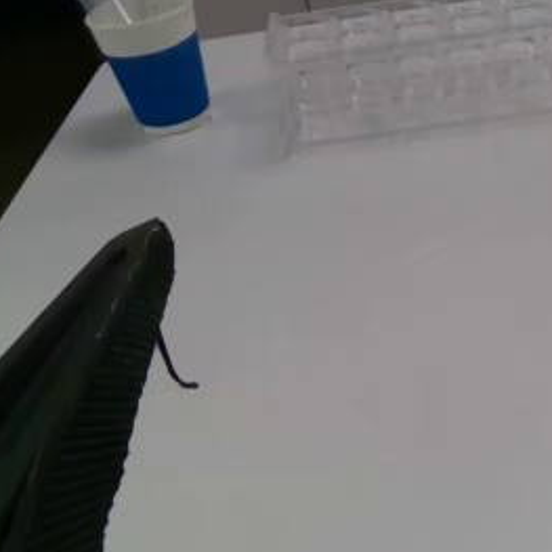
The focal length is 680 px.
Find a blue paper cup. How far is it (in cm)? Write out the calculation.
Pixel: (154, 53)
Edges: (111, 69), (200, 54)
Apparent size = √((200 − 111)² + (69 − 54)²) = 90 px
Real size ≈ 6.5 cm
Depth = focal length × real size ÷ apparent size = 680 × 6.5 ÷ 90 = 49.1 cm
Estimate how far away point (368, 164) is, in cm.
45.4
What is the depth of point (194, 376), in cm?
33.5
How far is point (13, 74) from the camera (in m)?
2.806
